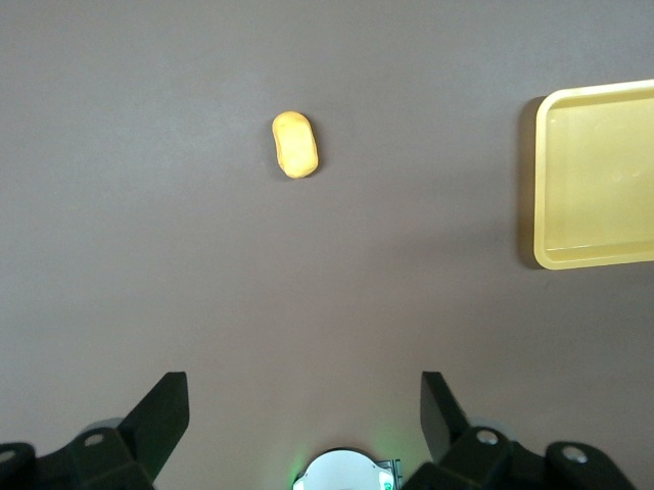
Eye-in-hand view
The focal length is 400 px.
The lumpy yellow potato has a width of 5.0 cm.
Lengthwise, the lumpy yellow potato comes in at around 8.9 cm.
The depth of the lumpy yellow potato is 51.8 cm.
